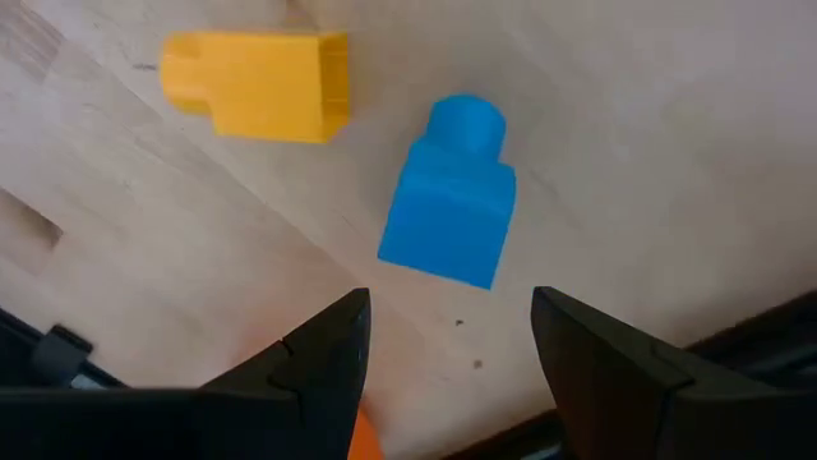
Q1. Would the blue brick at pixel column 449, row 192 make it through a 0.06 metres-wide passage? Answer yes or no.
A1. yes

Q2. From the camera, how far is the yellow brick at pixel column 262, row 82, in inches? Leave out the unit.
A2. 4.9

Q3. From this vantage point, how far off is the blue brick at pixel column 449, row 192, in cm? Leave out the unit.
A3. 11.1

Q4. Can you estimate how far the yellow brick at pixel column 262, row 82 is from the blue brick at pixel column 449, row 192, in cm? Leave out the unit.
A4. 6.7

